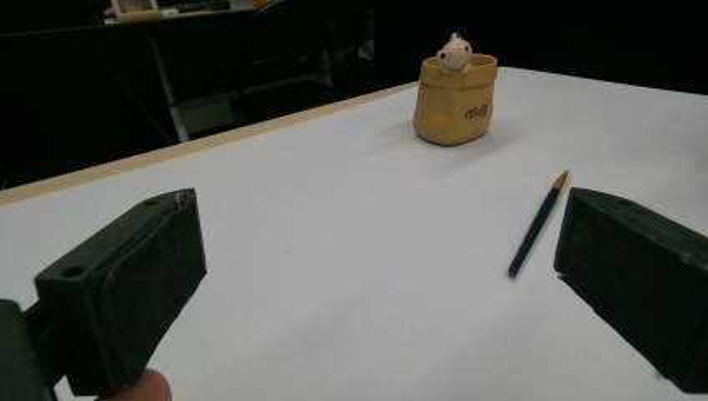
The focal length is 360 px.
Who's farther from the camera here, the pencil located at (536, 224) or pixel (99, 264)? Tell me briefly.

I think the pencil located at (536, 224).

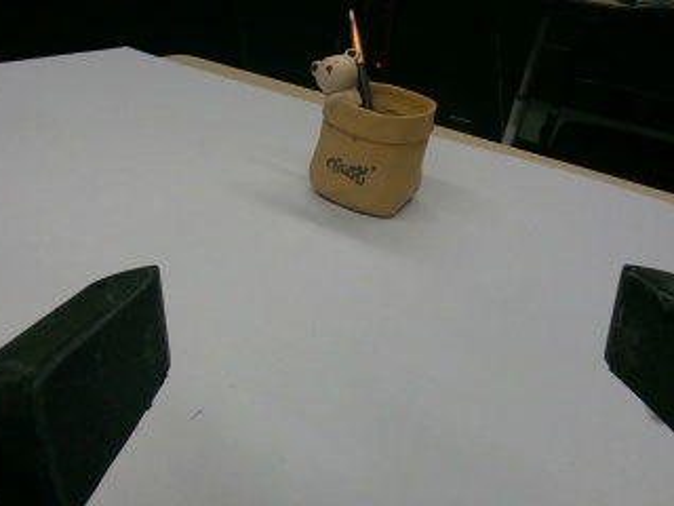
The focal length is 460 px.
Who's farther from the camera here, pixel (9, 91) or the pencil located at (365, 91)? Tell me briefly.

I think pixel (9, 91).

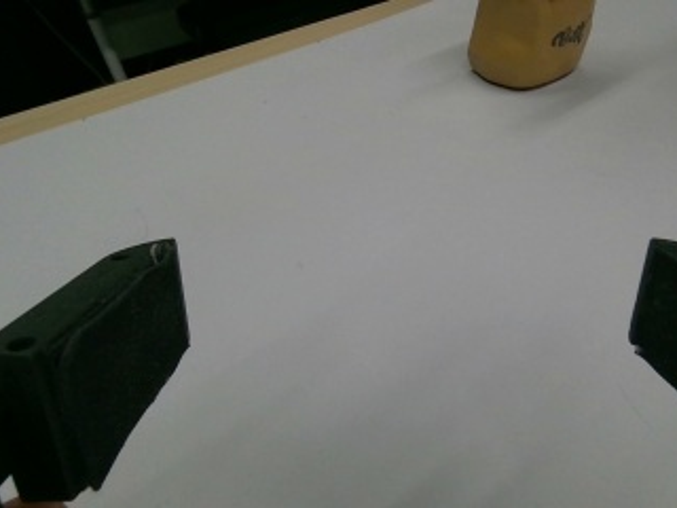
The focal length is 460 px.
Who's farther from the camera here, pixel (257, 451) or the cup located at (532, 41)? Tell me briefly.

I think the cup located at (532, 41).

